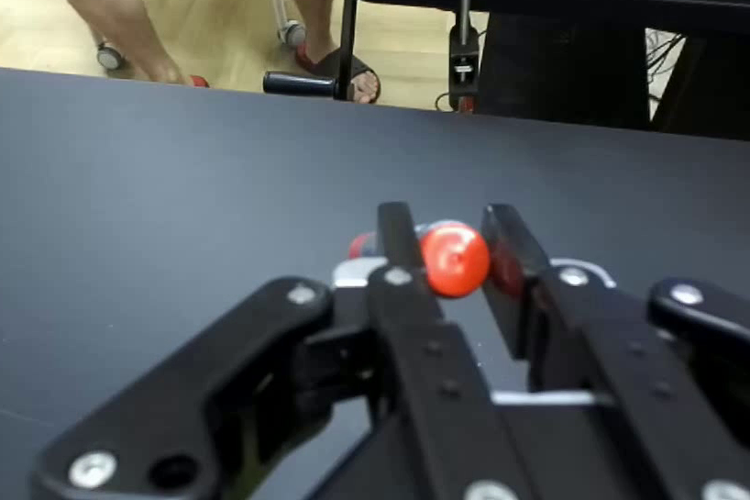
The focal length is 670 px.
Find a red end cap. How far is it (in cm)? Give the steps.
Position in the image: (454, 244)
Endpoints: (448, 222), (465, 294)
Span in pixels = sqrt((465 - 448)**2 + (294 - 222)**2) = 74 px
Real span ~ 1.7 cm
Depth = focal length * real span / span in pixels = 670 * 1.7 / 74 = 15.4 cm
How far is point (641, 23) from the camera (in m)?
0.51
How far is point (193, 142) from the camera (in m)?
0.55
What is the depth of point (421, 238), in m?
0.16
